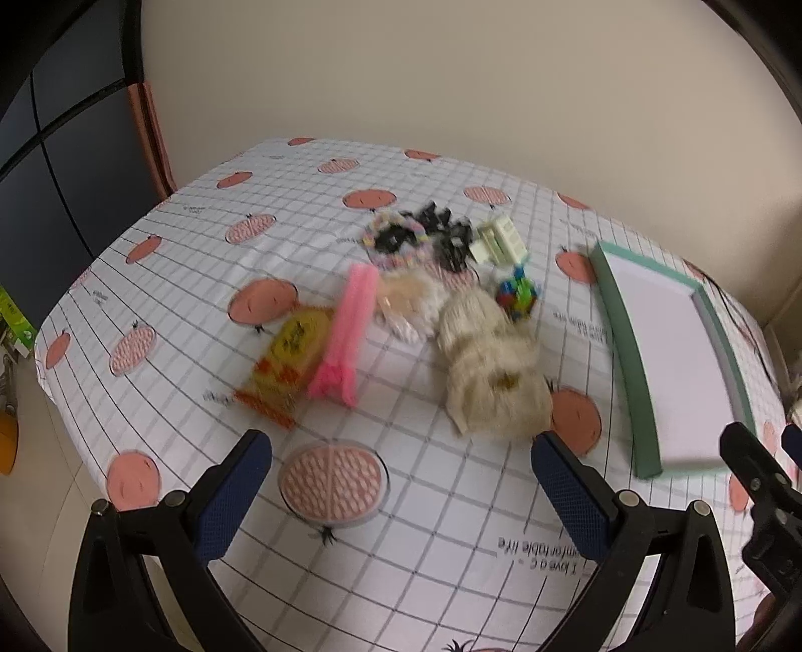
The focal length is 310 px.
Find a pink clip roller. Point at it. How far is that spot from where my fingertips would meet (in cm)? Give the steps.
Where the fingertips would meet: at (398, 425), depth ≈ 13.1 cm
Pink clip roller: at (335, 376), depth ≈ 20.1 cm
Forward = object depth - fingertip depth = 20.1 - 13.1 = 7.0 cm
Right of the fingertips ≈ -4.2 cm
Down from the fingertips ≈ -1.4 cm
Straight-line distance = √(forward² + right² + down²) = √(7.0² + (-4.2)² + (-1.4)²) = 8.3 cm
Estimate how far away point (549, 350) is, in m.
0.250
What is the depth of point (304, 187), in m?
0.410
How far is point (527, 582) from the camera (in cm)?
14.3
